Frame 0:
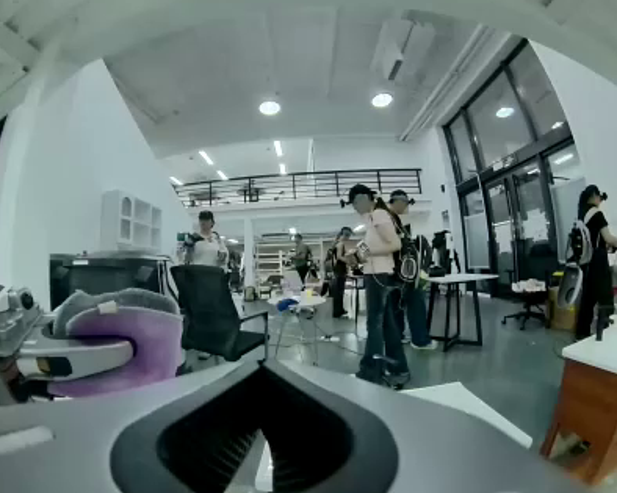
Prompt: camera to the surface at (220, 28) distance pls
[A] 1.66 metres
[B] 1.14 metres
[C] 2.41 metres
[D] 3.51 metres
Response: D

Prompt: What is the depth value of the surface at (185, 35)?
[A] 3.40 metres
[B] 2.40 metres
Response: A

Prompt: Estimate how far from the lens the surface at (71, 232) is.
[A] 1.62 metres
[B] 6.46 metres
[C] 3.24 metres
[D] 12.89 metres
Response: A

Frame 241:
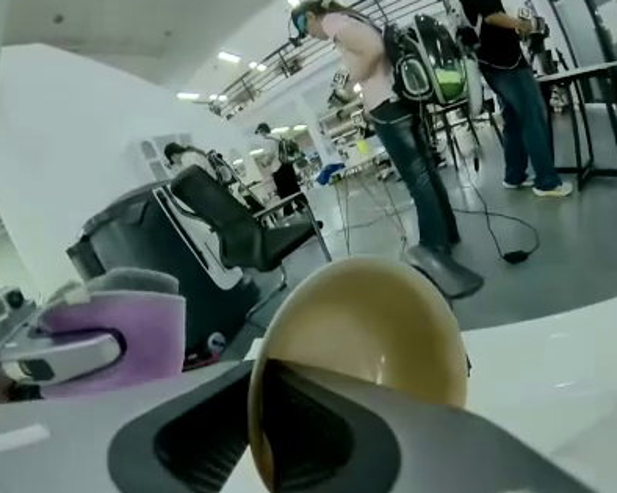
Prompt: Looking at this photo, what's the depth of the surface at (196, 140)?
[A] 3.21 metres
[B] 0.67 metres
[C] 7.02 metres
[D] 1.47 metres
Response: A

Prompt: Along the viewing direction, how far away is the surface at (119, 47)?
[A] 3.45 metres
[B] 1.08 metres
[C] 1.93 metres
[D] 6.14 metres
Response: A

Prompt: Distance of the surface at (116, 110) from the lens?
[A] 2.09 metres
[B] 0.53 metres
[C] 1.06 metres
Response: A

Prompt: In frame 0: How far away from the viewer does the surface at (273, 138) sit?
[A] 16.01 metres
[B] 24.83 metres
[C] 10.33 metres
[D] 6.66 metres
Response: D

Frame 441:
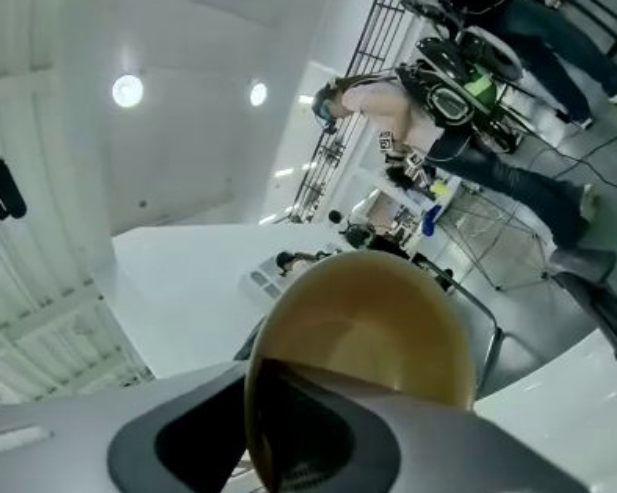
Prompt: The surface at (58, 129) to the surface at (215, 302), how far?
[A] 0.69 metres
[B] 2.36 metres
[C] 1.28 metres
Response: B

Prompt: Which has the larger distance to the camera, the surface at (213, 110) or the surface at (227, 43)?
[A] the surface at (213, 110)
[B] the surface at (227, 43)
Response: A

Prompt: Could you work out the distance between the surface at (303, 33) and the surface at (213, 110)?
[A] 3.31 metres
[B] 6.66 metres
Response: A

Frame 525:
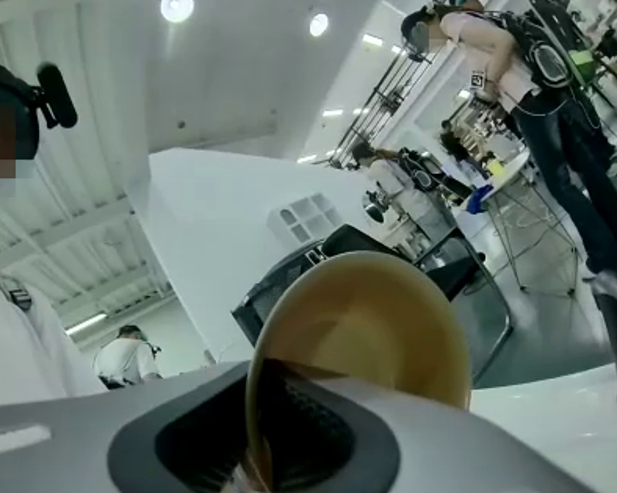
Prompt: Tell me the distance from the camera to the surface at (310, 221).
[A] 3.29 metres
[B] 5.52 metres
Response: A

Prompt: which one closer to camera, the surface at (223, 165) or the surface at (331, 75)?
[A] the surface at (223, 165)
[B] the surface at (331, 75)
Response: A

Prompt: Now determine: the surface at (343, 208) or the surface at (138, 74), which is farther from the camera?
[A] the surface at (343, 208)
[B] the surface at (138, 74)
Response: A

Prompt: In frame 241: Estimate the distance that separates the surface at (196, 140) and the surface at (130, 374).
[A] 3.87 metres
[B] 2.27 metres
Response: A

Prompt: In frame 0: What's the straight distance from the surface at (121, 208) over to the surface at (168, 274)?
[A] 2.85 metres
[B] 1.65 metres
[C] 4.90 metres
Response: B

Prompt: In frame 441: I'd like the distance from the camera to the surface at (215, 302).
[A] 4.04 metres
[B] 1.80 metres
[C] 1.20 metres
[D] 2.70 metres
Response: D

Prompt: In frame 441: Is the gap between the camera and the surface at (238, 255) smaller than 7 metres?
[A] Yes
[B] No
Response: A

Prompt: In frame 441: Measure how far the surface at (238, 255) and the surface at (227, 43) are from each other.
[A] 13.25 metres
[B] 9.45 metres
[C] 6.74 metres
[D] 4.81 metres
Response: D

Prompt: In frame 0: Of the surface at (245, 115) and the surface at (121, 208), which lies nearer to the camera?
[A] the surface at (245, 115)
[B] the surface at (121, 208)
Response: B

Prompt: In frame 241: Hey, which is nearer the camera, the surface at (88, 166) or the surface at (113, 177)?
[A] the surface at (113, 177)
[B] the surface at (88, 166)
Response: B

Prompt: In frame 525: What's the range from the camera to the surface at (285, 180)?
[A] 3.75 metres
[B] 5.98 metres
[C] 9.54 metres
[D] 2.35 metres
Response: A

